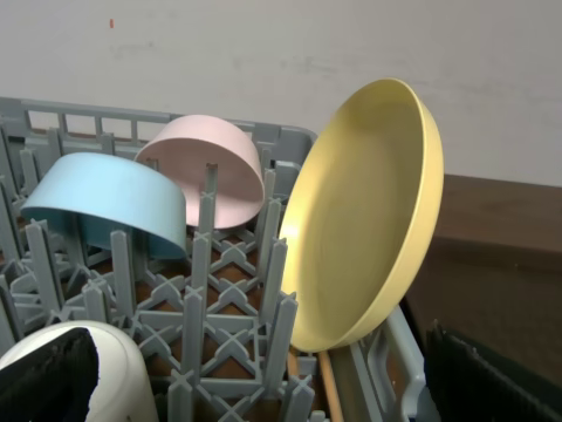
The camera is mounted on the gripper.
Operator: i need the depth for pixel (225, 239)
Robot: 15.6 in
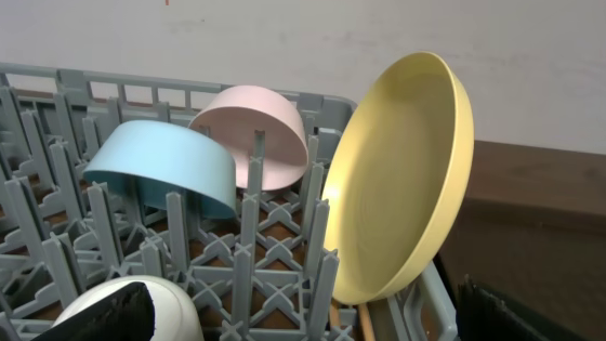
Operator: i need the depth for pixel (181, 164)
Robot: 9.5 in
